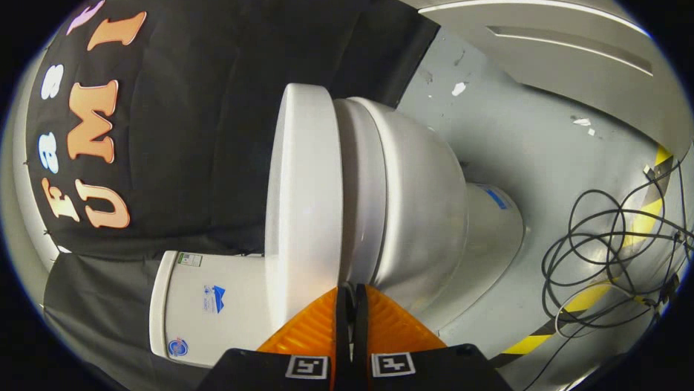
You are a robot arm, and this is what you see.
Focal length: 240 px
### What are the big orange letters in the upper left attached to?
A black cloth backdrop

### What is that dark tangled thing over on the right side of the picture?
It's a loose coil of black cable.

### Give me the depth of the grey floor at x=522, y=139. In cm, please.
48.9 cm

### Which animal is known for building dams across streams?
The beaver

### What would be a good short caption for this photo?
Robot gripper approaching a white toilet

